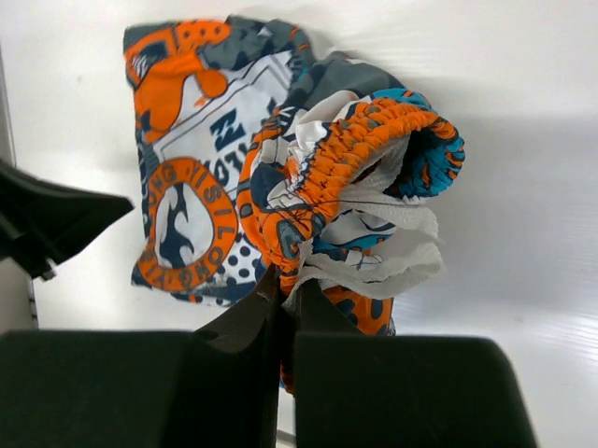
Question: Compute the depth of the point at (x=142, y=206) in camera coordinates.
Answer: approx. 44.7 cm

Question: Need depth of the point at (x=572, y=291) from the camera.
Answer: approx. 29.7 cm

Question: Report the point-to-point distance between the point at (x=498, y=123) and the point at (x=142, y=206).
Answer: approx. 39.3 cm

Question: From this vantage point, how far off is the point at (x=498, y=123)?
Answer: approx. 29.7 cm

